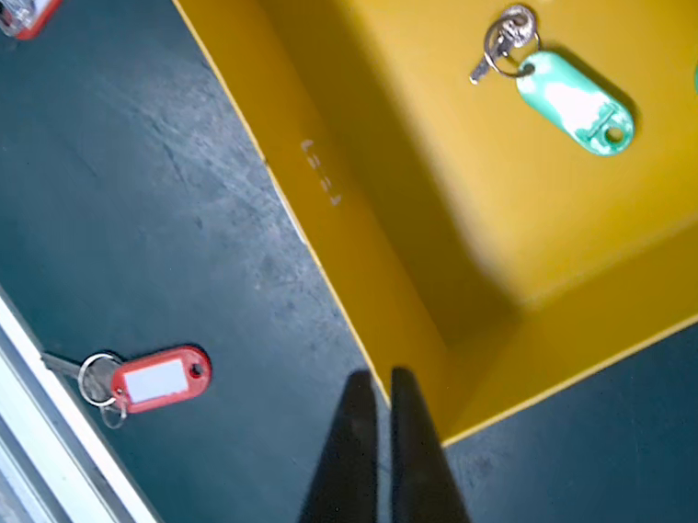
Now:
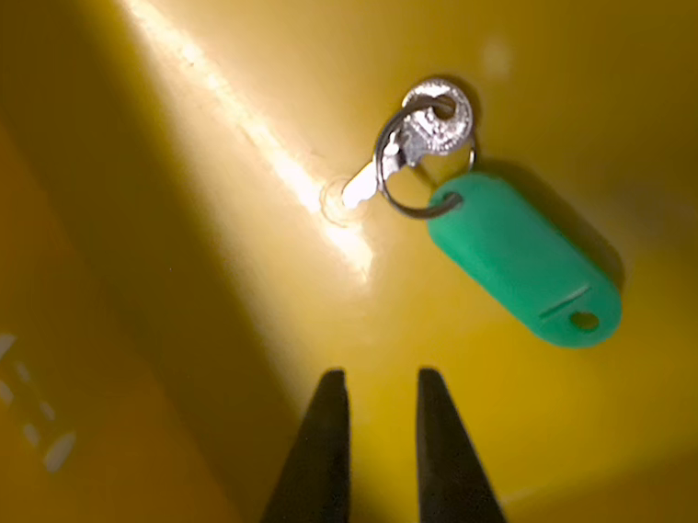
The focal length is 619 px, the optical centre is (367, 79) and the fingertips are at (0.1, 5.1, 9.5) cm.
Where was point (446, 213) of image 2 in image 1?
[528, 75]
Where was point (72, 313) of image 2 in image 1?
[329, 149]
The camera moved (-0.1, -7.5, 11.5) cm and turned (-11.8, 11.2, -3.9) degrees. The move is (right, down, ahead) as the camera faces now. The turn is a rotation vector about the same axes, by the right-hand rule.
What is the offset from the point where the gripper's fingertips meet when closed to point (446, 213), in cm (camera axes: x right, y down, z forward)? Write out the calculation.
Same point in image 1: (528, 75)
Lens distortion: small
Without the rotation = (528, 75) rotated by (11.8, -11.2, 3.9) degrees = (409, -46)
Parallax in y = -46 − 213 = -259 px
Pixels from centre = -46 − 79 = -125 px
Depth = (focal length × move down − pixels from centre × move ahead) / parallax = (619 × (-7.5) − (-125) × 11.5) / (-259) = (-4642.5 − (-1437.5)) / (-259) = -3205 / (-259) = 12.4 cm
Right of the camera ≈ 1.6 cm
Down from the camera ≈ 2.5 cm
From the fingertips = (right, down, depth) − fingertips = (1.6, 2.5, 12.4) − (0.1, 5.1, 9.5) = (1.5, -2.6, 2.9) cm
Would closing now pinch that exact spot? no
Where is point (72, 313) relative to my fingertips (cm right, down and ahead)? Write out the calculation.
Same point in image 1: (329, 149)
Lens distortion: small
Without the rotation = (329, 149) rotated by (11.8, -11.2, 3.9) degrees = (204, 14)
Parallax in y = 14 − 313 = -299 px
Pixels from centre = 14 − 79 = -65 px
Depth = (focal length × move down − pixels from centre × move ahead) / parallax = (619 × (-7.5) − (-65) × 11.5) / (-299) = (-4642.5 − (-747.5)) / (-299) = -3895 / (-299) = 13.0 cm
Right of the camera ≈ -6.2 cm
Down from the camera ≈ 4.6 cm
From the fingertips = (right, down, depth) − fingertips = (-6.2, 4.6, 13.0) − (0.1, 5.1, 9.5) = (-6.3, -0.5, 3.5) cm
Would closing now pinch that exact spot? no
